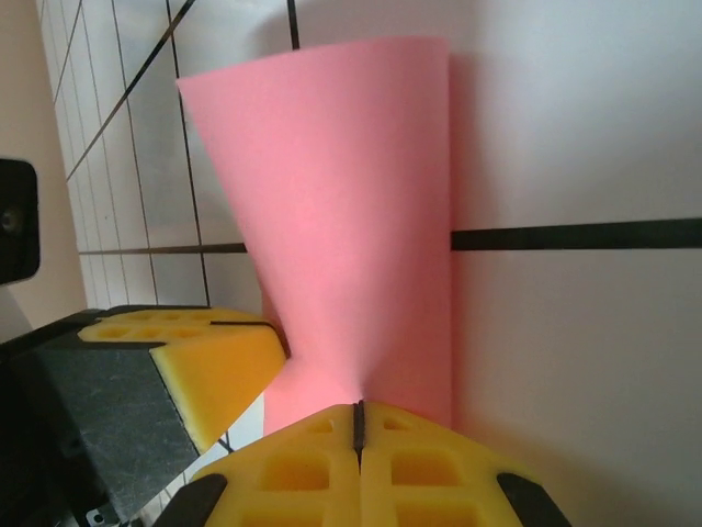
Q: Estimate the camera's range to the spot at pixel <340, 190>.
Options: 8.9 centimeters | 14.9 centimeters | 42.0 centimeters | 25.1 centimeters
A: 8.9 centimeters
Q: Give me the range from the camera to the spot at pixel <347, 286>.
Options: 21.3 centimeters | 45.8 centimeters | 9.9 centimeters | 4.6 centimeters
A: 9.9 centimeters
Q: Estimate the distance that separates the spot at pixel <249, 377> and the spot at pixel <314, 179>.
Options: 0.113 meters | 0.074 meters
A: 0.074 meters
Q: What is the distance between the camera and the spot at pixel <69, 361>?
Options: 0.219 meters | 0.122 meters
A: 0.122 meters
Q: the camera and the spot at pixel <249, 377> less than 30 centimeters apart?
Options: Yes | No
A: Yes
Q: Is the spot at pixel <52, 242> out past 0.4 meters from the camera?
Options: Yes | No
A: Yes
